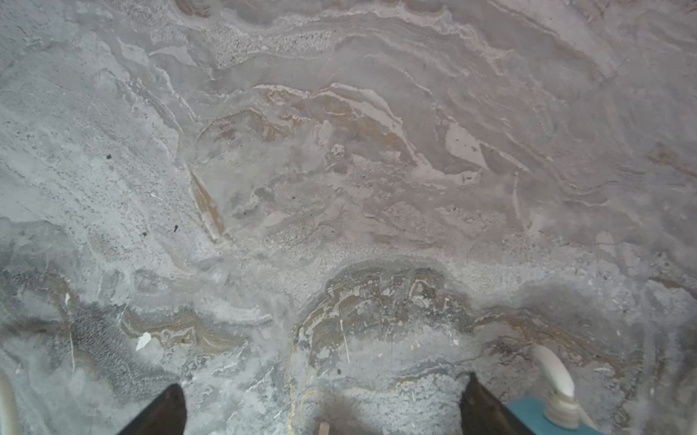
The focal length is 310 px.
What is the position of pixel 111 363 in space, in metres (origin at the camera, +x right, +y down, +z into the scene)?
(-0.161, 0.092, 0.194)

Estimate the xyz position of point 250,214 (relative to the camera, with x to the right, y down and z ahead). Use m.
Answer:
(-0.071, -0.002, 0.214)

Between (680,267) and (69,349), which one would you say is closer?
(69,349)

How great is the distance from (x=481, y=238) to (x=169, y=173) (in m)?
0.225

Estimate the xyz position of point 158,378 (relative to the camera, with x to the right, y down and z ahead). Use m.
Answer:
(-0.127, 0.101, 0.194)

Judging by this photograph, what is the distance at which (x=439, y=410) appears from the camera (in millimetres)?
199

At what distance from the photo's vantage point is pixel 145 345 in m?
0.197

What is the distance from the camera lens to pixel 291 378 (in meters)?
0.198

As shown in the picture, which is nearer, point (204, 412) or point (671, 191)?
point (204, 412)

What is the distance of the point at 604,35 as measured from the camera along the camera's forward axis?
0.810 feet

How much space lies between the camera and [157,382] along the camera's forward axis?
0.193 metres

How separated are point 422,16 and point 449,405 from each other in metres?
0.260

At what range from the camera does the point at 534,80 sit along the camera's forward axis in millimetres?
239

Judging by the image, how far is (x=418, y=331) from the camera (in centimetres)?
20.6

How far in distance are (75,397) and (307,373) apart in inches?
6.15

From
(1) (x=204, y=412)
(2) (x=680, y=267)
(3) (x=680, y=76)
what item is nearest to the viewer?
(1) (x=204, y=412)

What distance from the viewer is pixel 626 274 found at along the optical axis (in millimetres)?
219

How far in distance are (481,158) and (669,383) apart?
176mm

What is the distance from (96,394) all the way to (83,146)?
6.49 inches

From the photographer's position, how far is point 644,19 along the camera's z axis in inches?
9.85

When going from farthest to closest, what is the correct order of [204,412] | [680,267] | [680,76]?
[680,76] > [680,267] > [204,412]
